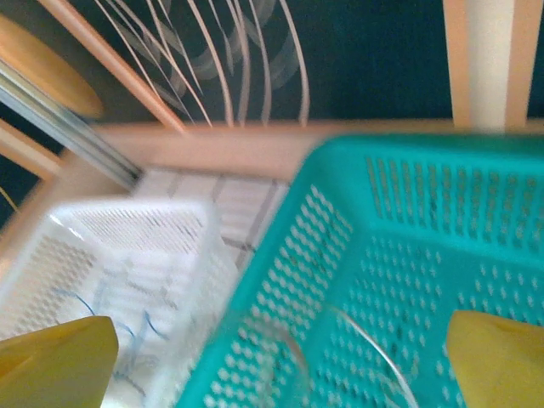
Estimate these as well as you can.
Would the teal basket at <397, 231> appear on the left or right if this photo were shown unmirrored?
right

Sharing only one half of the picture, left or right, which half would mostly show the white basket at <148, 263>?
left

